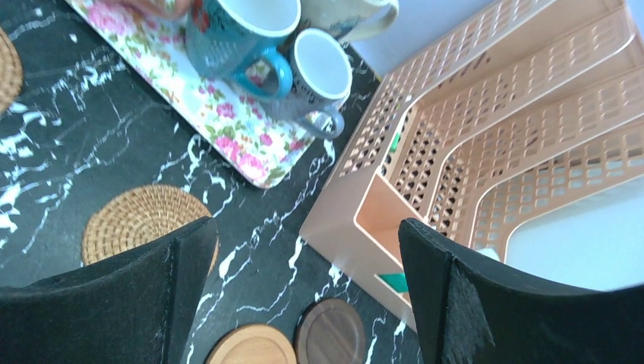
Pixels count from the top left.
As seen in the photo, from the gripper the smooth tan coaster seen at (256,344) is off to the left.
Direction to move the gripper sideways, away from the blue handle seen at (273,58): right.
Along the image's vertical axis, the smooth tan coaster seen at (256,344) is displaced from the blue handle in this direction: down.
